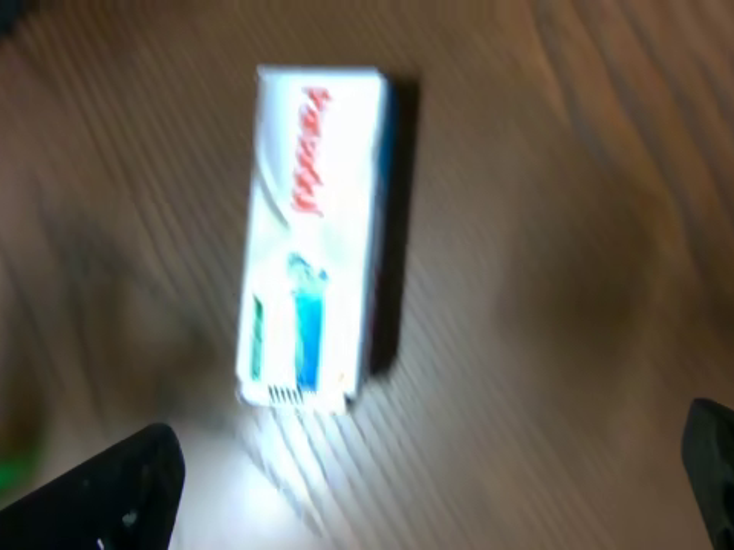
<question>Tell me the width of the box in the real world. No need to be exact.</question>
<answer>51 millimetres</answer>
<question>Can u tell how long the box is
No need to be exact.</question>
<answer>126 millimetres</answer>
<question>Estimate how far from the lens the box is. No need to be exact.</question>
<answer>182 millimetres</answer>
